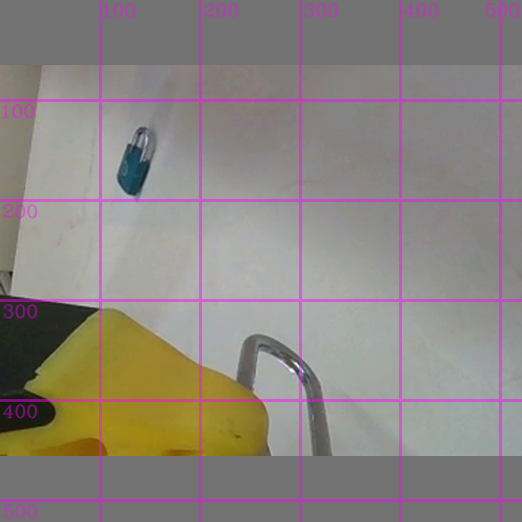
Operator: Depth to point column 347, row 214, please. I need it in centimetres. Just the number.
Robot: 23
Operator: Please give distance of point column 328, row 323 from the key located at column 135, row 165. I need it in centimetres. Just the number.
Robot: 20
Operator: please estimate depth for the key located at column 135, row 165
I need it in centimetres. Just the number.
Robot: 38
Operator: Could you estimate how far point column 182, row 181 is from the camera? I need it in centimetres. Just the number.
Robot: 34
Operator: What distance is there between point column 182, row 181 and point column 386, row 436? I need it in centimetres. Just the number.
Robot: 20
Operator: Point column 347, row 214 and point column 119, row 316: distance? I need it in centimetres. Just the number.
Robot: 14
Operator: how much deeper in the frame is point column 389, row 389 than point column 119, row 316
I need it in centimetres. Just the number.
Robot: 10
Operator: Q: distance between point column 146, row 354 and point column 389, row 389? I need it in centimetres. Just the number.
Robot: 13
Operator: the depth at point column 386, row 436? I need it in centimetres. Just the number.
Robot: 20
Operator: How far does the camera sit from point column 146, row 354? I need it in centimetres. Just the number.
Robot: 10
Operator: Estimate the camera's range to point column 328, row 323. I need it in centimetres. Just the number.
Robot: 23
